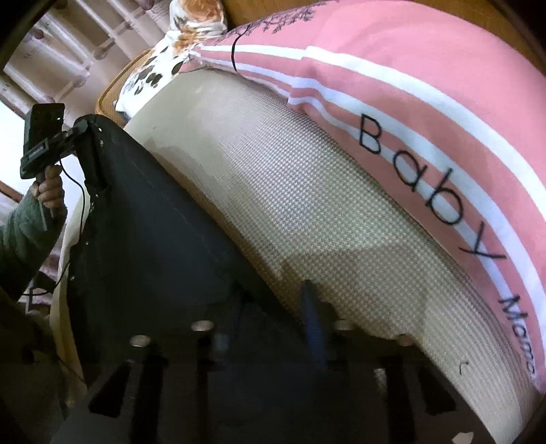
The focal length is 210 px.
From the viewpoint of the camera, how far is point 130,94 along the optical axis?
49.0 centimetres

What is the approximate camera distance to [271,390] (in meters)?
0.104

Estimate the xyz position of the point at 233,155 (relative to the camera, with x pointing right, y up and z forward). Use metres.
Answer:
(-0.036, 0.072, 0.190)

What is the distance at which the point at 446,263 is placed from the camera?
94mm

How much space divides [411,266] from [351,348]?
6.9 cm

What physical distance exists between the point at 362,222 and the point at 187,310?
142mm

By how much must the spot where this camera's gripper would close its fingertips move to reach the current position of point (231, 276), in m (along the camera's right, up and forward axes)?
(-0.027, 0.007, 0.006)

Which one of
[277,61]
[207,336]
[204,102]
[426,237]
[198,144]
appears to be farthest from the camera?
[204,102]

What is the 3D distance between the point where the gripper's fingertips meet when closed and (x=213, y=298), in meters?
0.047

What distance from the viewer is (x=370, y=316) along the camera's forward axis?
0.106 meters

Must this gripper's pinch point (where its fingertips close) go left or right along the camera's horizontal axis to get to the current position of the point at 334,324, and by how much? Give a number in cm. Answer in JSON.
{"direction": "right", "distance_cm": 2.6}

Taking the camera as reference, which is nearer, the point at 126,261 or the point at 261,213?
the point at 261,213

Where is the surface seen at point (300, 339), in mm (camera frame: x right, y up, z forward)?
(17, -63, 111)

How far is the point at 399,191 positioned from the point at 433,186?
27 mm

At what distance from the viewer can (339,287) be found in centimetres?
11.9

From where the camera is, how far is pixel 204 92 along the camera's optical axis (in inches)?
10.83

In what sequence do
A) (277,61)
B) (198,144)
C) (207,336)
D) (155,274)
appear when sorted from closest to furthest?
(207,336)
(277,61)
(155,274)
(198,144)

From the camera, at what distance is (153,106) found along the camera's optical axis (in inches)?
15.25

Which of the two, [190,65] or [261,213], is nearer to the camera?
[261,213]

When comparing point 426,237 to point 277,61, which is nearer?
point 426,237

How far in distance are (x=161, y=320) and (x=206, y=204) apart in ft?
0.368

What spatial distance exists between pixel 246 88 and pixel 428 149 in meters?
0.234

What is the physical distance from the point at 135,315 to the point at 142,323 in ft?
0.046

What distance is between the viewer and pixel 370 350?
0.064 metres

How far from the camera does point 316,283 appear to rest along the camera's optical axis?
125 millimetres

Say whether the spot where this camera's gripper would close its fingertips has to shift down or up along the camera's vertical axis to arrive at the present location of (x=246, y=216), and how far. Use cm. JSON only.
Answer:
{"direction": "up", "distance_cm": 4.8}

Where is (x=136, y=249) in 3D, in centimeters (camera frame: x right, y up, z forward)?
(-14.3, -1.9, 19.0)
